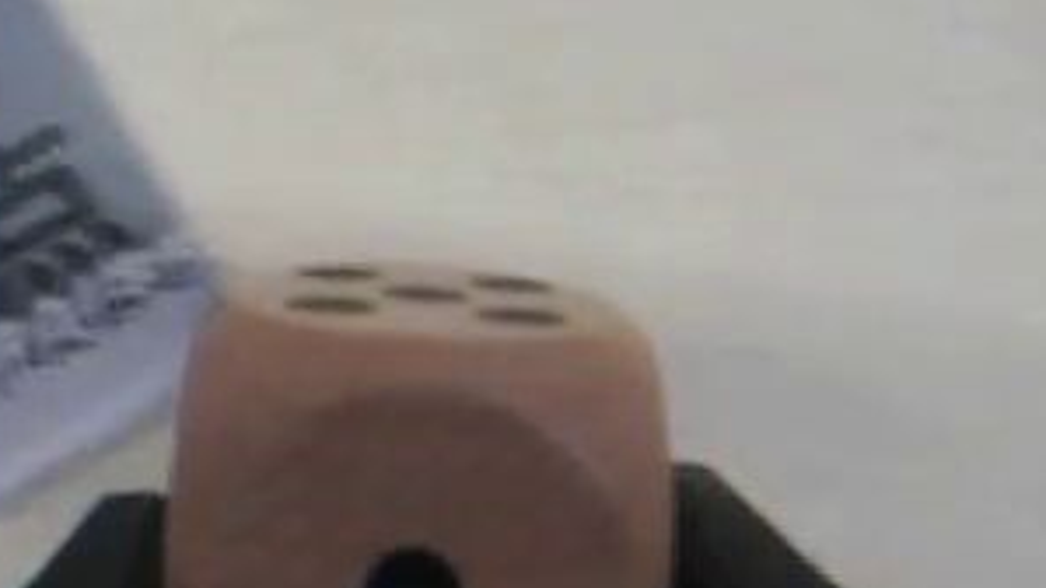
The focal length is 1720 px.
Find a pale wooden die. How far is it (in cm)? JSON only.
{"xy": [421, 495], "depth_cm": 10.1}
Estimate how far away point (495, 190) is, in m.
0.173
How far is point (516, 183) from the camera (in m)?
0.173
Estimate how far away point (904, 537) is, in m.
0.170
